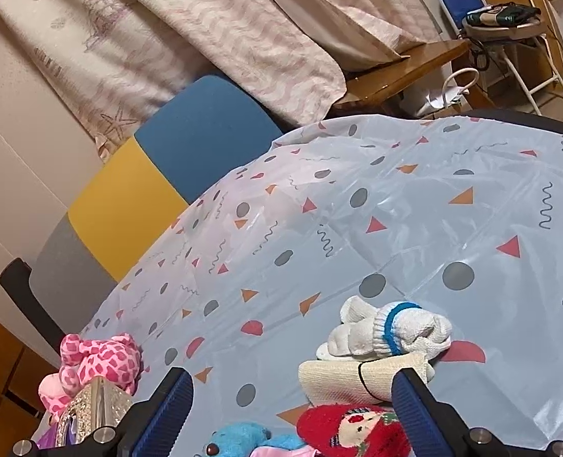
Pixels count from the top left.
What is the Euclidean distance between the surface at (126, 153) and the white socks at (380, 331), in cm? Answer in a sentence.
The surface at (126, 153) and the white socks at (380, 331) sit about 101.6 cm from each other.
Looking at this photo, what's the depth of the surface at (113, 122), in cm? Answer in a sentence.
The camera is separated from the surface at (113, 122) by 104.1 cm.
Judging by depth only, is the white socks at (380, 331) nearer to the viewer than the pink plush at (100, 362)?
Yes.
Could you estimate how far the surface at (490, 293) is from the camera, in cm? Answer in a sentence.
In this image, the depth of the surface at (490, 293) is roughly 21.8 cm.
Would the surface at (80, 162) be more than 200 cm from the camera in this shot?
No.
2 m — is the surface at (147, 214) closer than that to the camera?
Yes.
